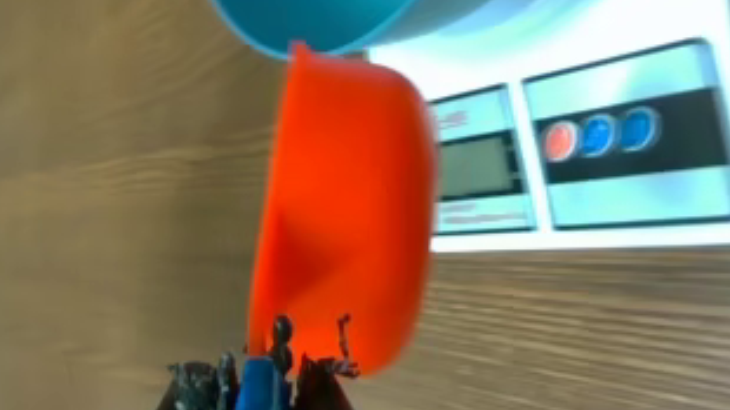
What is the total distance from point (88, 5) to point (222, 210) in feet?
0.907

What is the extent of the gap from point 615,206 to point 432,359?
12.4 centimetres

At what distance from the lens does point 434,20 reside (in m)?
0.235

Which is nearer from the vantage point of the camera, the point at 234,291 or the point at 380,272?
the point at 380,272

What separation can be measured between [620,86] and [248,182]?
252 millimetres

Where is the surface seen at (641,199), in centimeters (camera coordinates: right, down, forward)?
(8.9, -0.3, 26.0)

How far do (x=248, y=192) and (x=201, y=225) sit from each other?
0.062m

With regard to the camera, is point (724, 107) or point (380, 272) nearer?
point (380, 272)

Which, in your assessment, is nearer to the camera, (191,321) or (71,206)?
(191,321)

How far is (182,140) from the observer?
0.513m

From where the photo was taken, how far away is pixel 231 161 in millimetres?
468

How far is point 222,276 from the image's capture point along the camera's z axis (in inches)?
19.10

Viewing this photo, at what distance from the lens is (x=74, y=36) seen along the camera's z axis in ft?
2.159

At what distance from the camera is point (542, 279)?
31.0 centimetres

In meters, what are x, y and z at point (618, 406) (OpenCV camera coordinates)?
(0.089, 0.071, 0.291)

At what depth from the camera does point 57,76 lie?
0.693m

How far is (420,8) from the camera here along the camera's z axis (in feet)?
0.707
